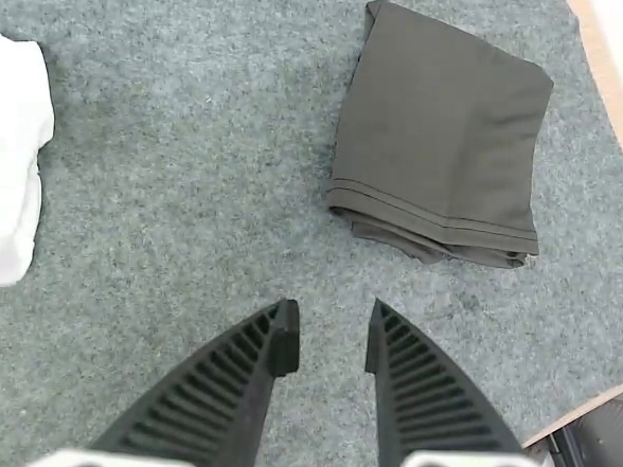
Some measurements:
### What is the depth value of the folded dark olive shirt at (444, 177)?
32.3 cm

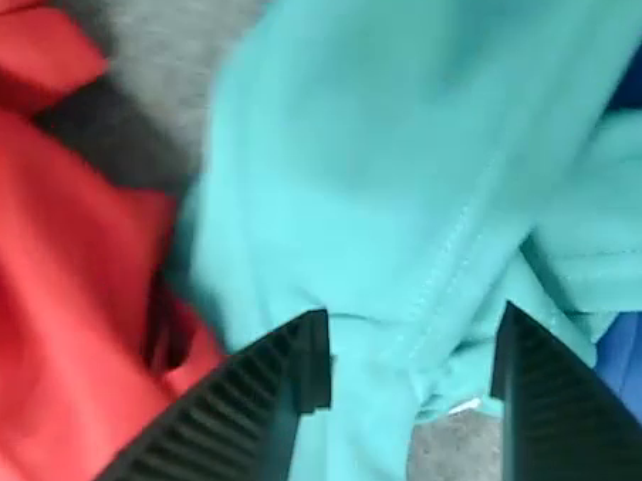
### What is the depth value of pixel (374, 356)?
17.4 cm

